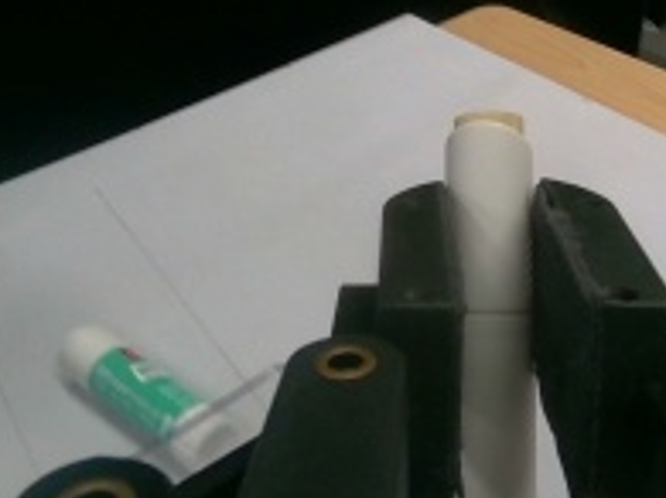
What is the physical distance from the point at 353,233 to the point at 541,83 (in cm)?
19.7

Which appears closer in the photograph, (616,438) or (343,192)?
(616,438)

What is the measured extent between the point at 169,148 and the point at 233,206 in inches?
3.53

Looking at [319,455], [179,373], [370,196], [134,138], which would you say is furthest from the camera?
[134,138]

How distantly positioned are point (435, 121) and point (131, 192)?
0.203m

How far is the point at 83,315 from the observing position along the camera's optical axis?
41.0 centimetres

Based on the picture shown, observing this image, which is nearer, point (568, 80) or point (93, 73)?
point (568, 80)

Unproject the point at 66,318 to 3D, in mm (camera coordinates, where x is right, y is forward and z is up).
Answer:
(-137, 410, -36)

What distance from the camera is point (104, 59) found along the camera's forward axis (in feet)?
2.488

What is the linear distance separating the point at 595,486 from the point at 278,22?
856mm

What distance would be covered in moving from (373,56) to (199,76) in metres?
0.311

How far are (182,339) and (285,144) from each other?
6.66 inches

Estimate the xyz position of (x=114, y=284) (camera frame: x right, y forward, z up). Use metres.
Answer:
(-0.117, 0.424, -0.019)

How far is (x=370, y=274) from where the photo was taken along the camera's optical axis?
1.307 feet

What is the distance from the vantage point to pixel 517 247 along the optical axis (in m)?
0.094

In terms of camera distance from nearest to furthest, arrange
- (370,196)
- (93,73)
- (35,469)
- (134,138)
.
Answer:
1. (35,469)
2. (370,196)
3. (134,138)
4. (93,73)

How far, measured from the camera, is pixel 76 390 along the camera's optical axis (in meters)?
0.372

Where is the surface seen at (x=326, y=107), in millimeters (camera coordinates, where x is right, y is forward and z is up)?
(-4, 530, 101)

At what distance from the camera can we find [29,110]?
28.92 inches

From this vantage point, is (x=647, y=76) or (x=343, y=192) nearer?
(x=343, y=192)

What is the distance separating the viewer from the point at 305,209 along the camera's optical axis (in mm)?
448

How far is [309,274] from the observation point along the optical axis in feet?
1.333

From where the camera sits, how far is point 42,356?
0.392 meters
